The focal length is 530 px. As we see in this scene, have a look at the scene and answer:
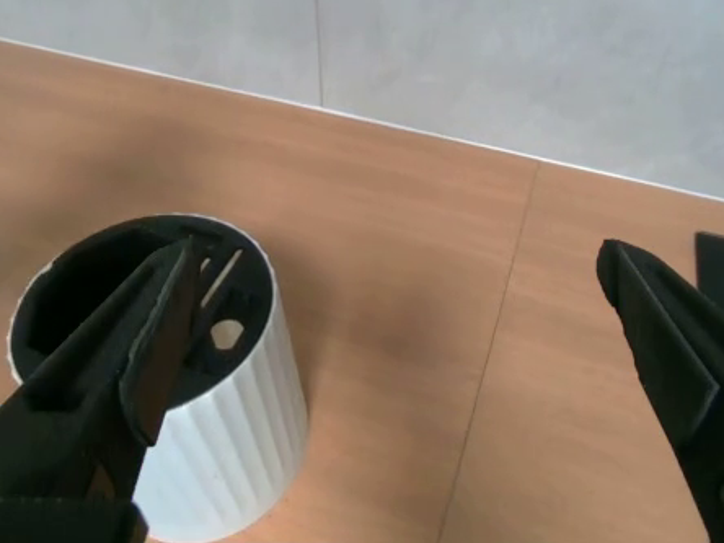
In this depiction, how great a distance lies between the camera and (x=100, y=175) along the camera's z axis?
0.742 metres

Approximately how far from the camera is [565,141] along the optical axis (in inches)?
26.28

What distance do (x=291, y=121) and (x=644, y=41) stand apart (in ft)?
1.484

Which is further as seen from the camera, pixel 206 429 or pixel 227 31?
pixel 227 31

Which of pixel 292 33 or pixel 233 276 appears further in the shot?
pixel 292 33

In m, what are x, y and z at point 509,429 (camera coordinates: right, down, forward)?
(0.135, 0.145, 0.485)

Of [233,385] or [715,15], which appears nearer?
[233,385]

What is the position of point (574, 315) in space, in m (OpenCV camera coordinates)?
(0.229, 0.048, 0.570)

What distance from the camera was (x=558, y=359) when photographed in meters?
0.534

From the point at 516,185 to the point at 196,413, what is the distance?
0.520 meters

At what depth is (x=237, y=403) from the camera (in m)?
0.305

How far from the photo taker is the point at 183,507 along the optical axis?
349mm

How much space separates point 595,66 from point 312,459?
516 millimetres

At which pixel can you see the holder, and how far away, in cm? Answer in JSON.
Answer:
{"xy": [196, 406], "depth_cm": 28.1}

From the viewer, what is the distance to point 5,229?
0.682 metres

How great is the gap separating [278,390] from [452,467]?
0.649 feet

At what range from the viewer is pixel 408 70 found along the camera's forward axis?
26.91 inches

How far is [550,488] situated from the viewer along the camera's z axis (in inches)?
17.72
